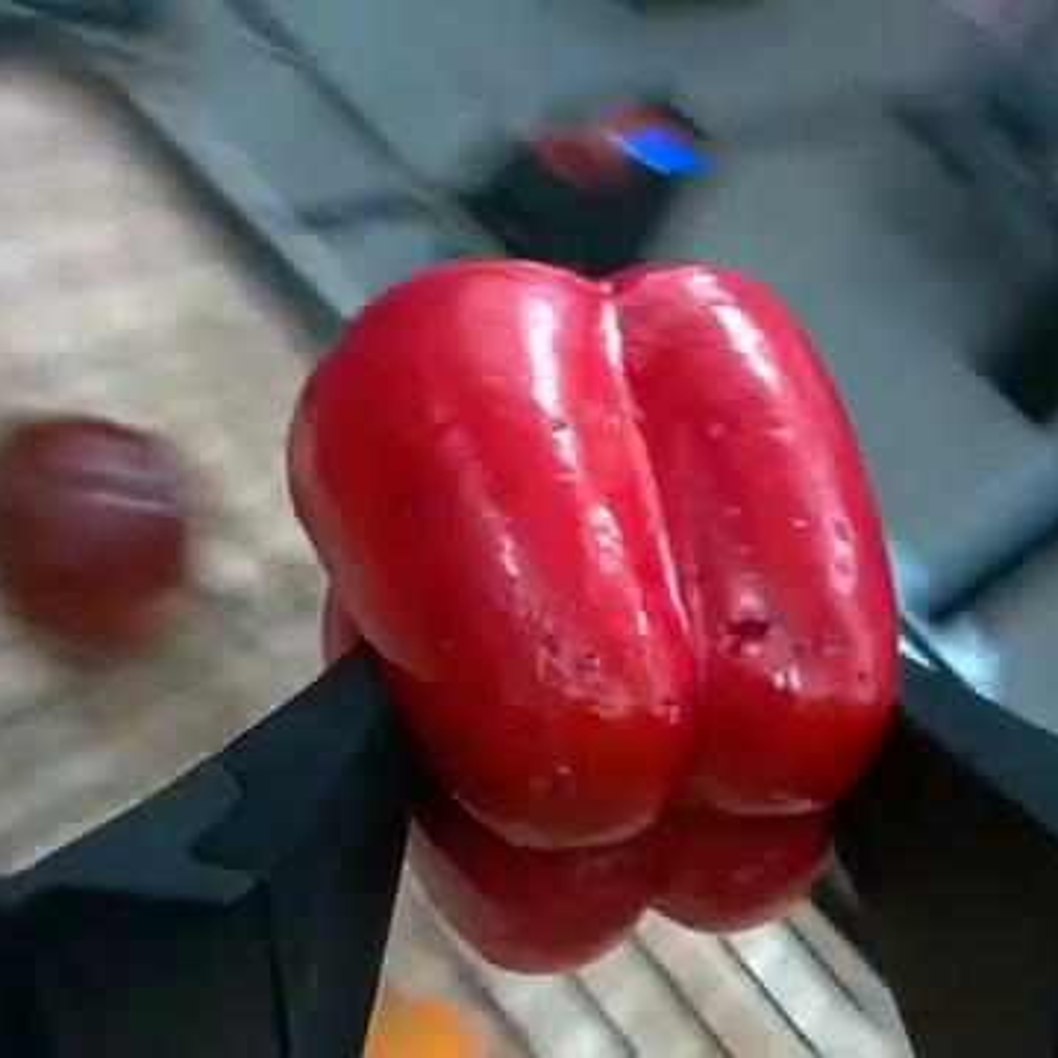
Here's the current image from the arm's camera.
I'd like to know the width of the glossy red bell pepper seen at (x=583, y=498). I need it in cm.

5.5 centimetres

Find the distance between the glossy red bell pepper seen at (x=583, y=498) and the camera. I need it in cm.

8.9 centimetres

